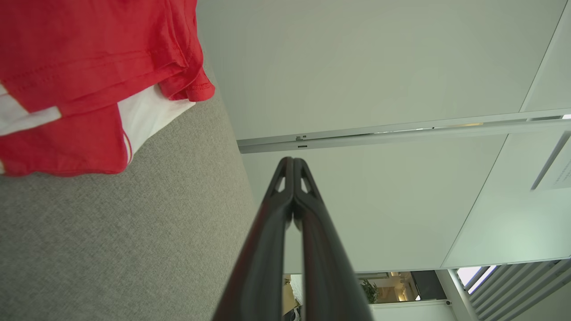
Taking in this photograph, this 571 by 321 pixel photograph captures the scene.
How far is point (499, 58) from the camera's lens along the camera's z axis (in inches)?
18.64

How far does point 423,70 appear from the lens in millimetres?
530

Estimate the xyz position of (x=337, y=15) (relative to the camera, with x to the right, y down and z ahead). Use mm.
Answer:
(124, -326, 500)

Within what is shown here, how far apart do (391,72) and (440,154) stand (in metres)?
0.319

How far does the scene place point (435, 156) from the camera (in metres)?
0.665

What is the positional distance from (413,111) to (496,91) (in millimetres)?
196

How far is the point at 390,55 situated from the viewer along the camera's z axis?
0.524m

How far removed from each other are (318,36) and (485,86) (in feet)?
1.421

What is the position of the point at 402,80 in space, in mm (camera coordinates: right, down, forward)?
(303, -189, 549)

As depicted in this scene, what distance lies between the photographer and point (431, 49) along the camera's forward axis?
50.5 centimetres

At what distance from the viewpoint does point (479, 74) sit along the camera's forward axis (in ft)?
1.647

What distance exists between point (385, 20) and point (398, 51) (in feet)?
0.252

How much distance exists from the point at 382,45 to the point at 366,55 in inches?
1.66

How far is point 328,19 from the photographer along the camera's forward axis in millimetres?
505

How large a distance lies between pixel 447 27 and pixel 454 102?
19.1 centimetres

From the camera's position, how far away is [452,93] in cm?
54.9

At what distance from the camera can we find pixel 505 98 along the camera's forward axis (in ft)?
1.723

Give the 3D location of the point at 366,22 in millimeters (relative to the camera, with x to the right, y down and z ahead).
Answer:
(193, -311, 503)
